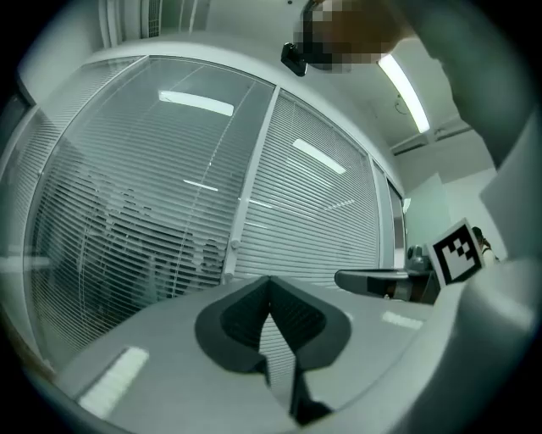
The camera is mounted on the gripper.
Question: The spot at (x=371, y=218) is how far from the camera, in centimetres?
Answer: Somewhere near 89.5 cm.

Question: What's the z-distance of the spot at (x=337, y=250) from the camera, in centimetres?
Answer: 63.8 cm, roughly.

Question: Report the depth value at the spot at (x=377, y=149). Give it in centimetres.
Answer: The spot at (x=377, y=149) sits about 136.3 cm away.

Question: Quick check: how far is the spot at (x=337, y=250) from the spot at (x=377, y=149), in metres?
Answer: That's roughly 1.740 m.

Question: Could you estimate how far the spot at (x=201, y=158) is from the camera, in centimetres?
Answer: 43.5 cm, roughly.

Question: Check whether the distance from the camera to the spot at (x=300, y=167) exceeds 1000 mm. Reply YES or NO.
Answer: NO

